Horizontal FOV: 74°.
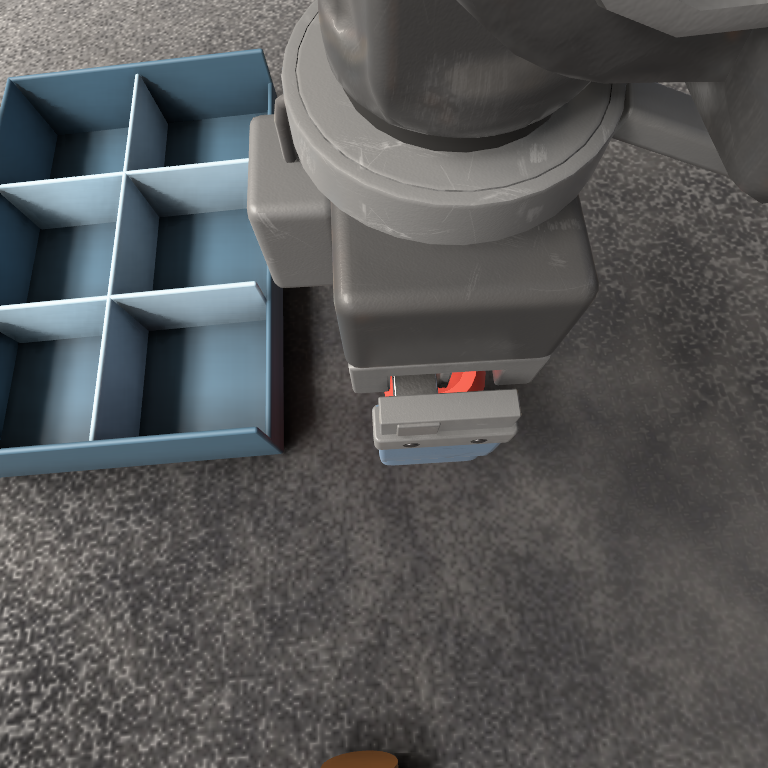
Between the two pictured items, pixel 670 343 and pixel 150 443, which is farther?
pixel 670 343

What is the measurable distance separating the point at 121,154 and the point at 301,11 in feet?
0.724

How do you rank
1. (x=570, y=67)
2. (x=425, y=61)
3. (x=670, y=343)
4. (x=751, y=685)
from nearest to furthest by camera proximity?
(x=570, y=67), (x=425, y=61), (x=751, y=685), (x=670, y=343)

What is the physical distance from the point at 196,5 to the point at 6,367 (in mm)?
390

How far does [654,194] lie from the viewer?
389mm

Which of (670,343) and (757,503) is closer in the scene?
(757,503)

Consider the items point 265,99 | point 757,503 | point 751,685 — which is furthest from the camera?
point 265,99

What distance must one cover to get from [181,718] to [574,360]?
1.075ft

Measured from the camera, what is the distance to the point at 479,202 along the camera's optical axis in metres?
0.092

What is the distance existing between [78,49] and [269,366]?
1.340 ft

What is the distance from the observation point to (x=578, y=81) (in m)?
0.083

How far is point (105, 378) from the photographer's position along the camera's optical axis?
1.024 feet

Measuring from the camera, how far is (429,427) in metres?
0.137

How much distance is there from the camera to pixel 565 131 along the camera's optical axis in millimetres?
97

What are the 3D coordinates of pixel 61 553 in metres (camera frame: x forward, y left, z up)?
(0.328, 0.208, -0.109)

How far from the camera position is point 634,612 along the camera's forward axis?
0.295 m

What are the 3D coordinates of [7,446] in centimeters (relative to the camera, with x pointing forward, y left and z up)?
(34.8, 25.8, -4.3)

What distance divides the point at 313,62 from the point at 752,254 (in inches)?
15.19

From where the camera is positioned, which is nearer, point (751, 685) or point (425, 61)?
point (425, 61)

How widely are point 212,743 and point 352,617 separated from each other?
0.334ft

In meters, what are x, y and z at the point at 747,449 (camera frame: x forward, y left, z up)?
(0.322, -0.230, -0.041)

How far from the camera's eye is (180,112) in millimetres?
429

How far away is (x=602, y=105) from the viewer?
9.9 centimetres
